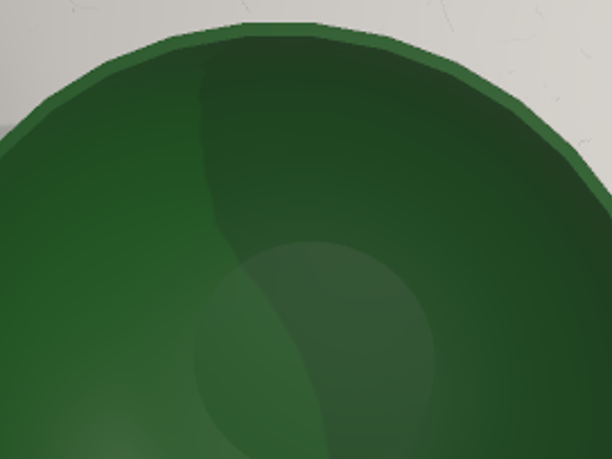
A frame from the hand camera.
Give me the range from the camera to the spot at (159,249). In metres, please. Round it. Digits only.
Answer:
0.27
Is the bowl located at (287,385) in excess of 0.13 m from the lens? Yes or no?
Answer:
yes
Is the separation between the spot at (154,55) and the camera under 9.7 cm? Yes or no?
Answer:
no
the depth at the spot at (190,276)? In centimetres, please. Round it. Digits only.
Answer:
28
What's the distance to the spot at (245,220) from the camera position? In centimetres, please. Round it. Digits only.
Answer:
27
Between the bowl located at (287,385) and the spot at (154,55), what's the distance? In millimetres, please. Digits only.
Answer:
119
